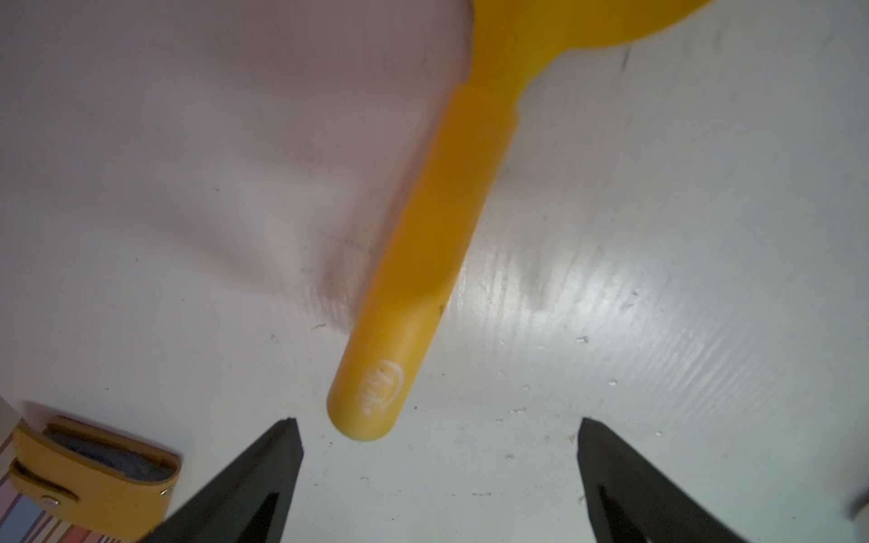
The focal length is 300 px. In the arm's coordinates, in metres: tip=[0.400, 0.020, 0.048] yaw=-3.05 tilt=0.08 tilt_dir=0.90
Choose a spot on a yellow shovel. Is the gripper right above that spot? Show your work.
Yellow shovel: pixel (422, 264)
Spot straight below the gripper: (440, 352)
Error right in the image ≈ -0.004 m
Error up in the image ≈ 0.052 m
Image right, in the arm's axes = (cos(yaw), sin(yaw)) = (cos(-3.05), sin(-3.05)) = (-0.996, -0.091)
Image up, in the arm's axes = (-sin(yaw), cos(yaw)) = (0.091, -0.996)
Move = error right × image right + error up × image up = -0.004 × (-0.996, -0.091) + 0.052 × (0.091, -0.996) = (0.009, -0.051) m
Target = tip + move = (0.400, 0.020) + (0.009, -0.051) = (0.409, -0.031) m
Length of the move = √(0.009² + (-0.051)²) = 0.052 m
Lined up (within 0.02 m)? 0.052 ≥ 0.02, so no
